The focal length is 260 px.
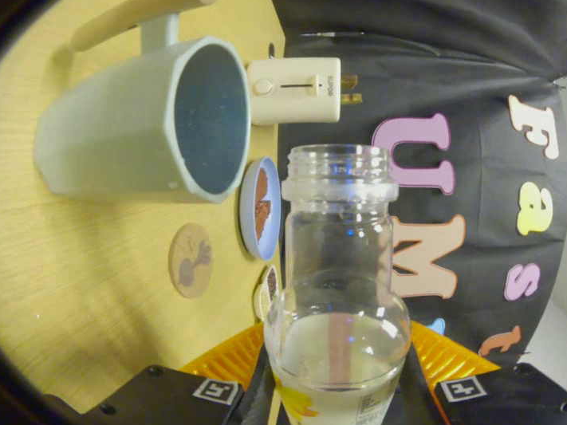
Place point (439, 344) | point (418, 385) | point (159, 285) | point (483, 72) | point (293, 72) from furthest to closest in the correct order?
1. point (483, 72)
2. point (293, 72)
3. point (159, 285)
4. point (439, 344)
5. point (418, 385)

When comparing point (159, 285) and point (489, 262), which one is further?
point (489, 262)

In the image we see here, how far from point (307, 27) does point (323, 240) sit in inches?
39.57

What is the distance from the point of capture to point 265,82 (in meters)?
0.375

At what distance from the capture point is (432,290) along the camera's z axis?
0.826 m

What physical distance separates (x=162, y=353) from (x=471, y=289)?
1078mm

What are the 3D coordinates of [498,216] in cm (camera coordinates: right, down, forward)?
(82.2, 1.5, 76.6)

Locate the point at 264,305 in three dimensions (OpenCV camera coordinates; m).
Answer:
(-0.044, 0.207, 0.483)

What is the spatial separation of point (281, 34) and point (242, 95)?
0.842 m

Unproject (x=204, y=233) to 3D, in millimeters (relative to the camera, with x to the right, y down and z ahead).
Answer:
(-95, 27, 303)

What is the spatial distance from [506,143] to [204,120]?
113.2cm

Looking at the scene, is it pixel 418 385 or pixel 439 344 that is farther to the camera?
pixel 439 344

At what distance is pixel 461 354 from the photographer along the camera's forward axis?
7.6 centimetres

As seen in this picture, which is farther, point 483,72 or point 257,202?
point 483,72

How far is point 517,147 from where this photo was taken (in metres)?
0.723

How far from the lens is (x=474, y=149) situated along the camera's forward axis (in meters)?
0.763

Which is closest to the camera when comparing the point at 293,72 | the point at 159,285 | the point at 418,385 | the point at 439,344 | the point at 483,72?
the point at 418,385

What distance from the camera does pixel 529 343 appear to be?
0.834 metres

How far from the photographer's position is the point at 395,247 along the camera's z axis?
32.79 inches

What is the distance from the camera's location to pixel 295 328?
9.1 cm

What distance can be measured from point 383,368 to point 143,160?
0.387 ft

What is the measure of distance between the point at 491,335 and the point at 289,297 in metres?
1.342

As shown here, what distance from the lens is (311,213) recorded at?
8.9 cm
